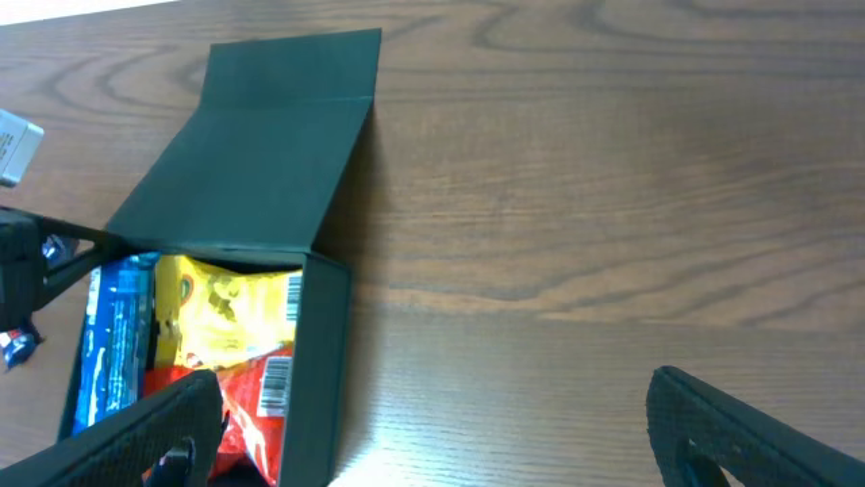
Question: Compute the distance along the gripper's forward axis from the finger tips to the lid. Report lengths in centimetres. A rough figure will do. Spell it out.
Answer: twenty-eight centimetres

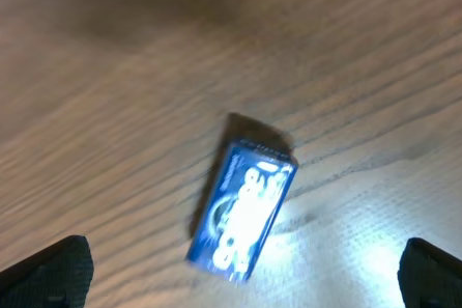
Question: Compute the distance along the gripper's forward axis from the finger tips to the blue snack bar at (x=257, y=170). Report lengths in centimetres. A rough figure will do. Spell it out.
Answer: eight centimetres

